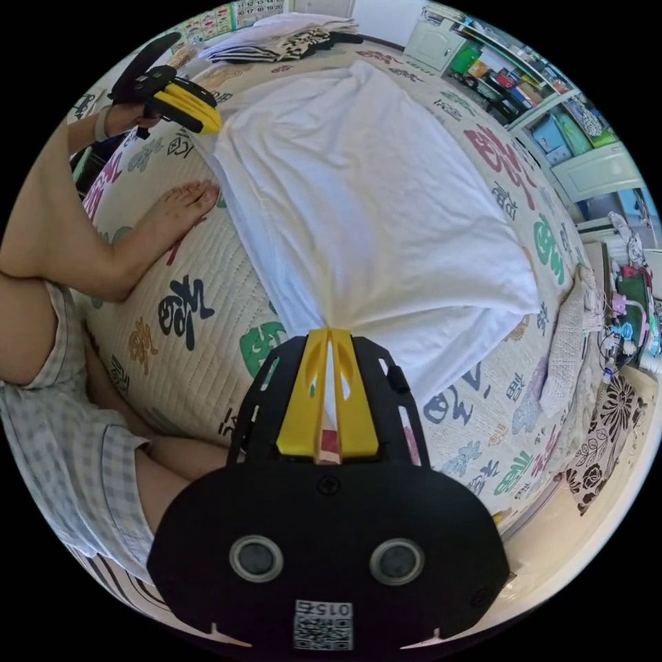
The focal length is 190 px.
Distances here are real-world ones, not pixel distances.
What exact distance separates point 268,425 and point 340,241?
182mm

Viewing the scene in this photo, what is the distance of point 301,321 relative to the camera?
0.623 ft

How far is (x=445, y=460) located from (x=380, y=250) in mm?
318

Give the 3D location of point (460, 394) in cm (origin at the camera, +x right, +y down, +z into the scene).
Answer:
(17.7, 7.9, 22.0)

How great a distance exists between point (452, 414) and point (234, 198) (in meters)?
0.393

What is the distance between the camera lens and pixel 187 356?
194 millimetres

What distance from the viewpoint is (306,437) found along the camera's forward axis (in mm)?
62

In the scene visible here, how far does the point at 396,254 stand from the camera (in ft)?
0.632

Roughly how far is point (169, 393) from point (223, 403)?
8.9cm

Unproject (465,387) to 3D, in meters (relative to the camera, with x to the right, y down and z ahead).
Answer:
(0.185, 0.070, 0.221)

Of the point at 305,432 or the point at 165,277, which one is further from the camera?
the point at 165,277

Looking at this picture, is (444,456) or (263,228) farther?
(444,456)

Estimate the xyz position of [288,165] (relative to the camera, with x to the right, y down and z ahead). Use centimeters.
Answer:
(-4.8, -20.0, 17.5)

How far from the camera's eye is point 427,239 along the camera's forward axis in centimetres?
19.4

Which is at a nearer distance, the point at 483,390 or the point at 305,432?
the point at 305,432

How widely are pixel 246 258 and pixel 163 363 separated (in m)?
0.173

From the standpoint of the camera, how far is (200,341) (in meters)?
0.192

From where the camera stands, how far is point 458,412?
224 millimetres

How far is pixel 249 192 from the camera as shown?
180 millimetres

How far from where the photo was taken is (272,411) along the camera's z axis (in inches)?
2.75

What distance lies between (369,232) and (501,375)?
0.948ft

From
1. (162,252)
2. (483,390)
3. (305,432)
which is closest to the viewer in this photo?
(305,432)

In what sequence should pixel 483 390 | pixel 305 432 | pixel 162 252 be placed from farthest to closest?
pixel 483 390 > pixel 162 252 > pixel 305 432
